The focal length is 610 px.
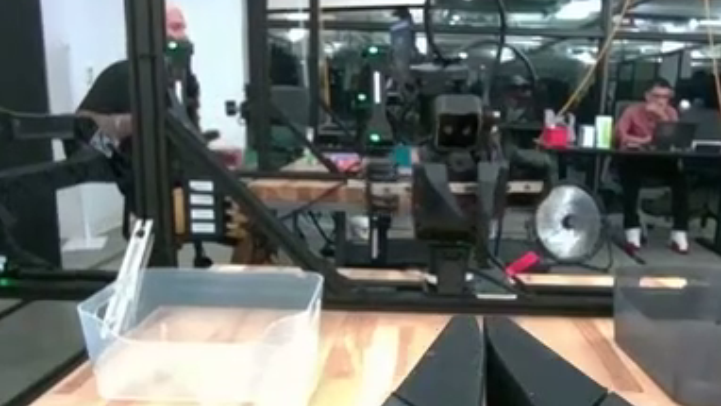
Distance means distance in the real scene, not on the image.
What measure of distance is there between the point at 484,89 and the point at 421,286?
0.955ft

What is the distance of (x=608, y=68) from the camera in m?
4.341

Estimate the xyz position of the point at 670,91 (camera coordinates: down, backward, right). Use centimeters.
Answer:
(-81.9, -429.9, 226.5)

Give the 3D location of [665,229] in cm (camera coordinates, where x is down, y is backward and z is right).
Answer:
(20.0, -454.6, 237.8)

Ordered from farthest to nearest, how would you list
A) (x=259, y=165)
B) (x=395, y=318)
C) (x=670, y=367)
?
1. (x=259, y=165)
2. (x=395, y=318)
3. (x=670, y=367)

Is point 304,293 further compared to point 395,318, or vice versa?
point 395,318

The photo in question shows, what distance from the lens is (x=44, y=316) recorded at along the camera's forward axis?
315.4 cm

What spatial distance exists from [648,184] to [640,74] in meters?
0.798

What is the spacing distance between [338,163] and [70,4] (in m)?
2.605

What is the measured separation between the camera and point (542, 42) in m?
4.343

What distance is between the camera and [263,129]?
206.7 centimetres

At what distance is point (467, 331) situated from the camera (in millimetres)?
96

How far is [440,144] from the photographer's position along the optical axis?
0.605 metres

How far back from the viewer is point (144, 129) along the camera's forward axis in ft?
2.464

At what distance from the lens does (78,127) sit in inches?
33.25

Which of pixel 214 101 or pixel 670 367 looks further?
pixel 214 101

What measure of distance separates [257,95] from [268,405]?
1.722 m

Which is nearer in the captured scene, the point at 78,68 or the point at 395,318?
the point at 395,318

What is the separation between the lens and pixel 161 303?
735 mm

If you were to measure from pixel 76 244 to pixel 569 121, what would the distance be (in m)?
3.357

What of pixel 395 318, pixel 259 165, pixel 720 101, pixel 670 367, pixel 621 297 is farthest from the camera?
pixel 720 101

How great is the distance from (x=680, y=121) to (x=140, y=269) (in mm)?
4257

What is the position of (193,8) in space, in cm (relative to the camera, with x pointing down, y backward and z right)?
(-113.9, -384.2, -96.7)
